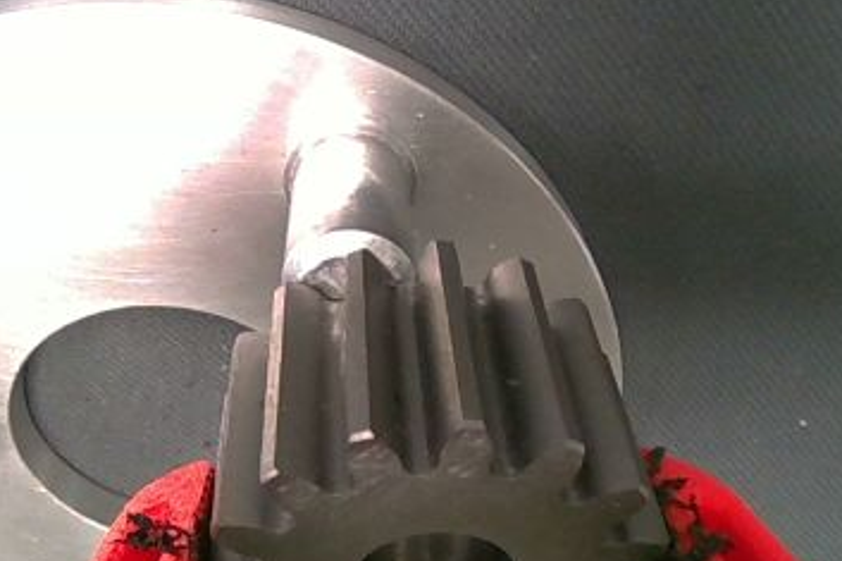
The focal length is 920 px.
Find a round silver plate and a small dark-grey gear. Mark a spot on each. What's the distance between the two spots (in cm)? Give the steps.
Round silver plate: at (56, 158), depth: about 11.8 cm
Small dark-grey gear: at (437, 509), depth: about 7.5 cm
Difference across the image: about 5.6 cm
Depth difference = 11.8 - 7.5 = 4.3 cm
Straight-line distance = sqrt(difference across the image^2 + depth difference^2) = sqrt(5.6^2 + 4.3^2) = 7.1 cm
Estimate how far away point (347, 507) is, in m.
0.075
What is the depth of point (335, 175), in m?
0.108
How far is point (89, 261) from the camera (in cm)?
12.7
